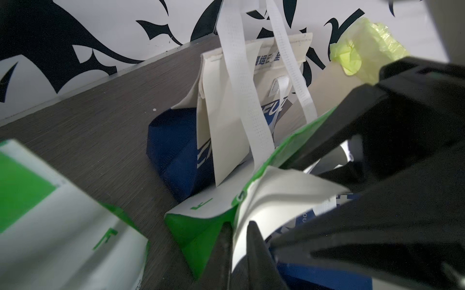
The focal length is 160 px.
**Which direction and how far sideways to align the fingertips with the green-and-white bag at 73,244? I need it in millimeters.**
From here, 98 mm to the left.

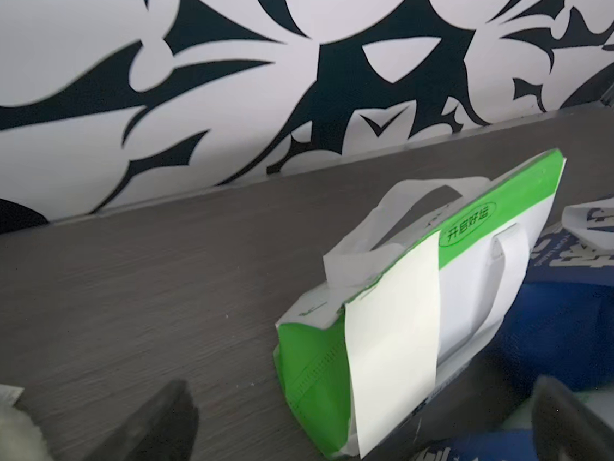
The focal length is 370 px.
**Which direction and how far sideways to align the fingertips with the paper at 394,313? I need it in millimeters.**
From here, 21 mm to the right.

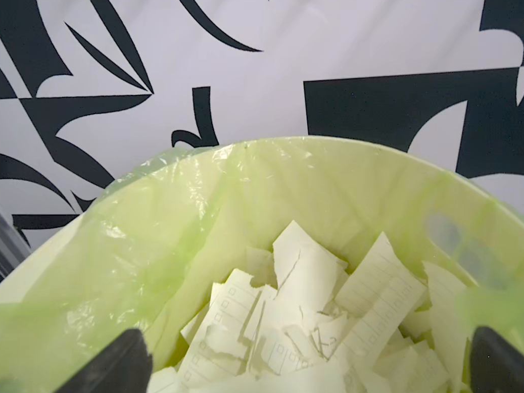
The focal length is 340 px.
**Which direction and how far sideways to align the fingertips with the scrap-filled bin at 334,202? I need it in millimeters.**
From here, 25 mm to the right.

